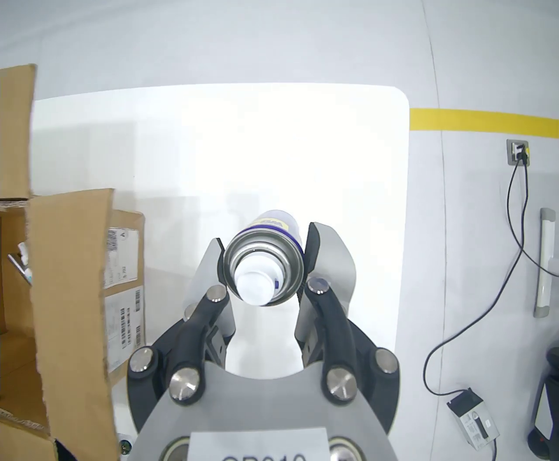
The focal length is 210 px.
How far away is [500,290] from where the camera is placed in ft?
2.61

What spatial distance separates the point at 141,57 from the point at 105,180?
3.398ft

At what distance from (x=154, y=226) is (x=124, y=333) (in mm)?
155

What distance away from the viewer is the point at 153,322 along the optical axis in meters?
0.34

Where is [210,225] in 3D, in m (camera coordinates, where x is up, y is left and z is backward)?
(0.004, 0.093, -0.326)

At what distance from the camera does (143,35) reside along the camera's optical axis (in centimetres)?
96.1

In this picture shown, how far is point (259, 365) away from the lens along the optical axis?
32.4cm

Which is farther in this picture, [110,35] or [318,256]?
[110,35]

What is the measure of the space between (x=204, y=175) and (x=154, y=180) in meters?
0.08

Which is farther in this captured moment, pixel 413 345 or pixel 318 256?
pixel 413 345

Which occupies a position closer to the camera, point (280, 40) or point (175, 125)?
point (175, 125)

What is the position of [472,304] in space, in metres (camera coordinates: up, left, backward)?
(-0.302, -0.817, -0.803)

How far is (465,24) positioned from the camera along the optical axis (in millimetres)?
867

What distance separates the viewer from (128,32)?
37.99 inches

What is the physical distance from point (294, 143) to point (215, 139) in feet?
0.40

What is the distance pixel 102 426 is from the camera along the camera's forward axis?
18.4cm

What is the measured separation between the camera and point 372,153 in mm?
309
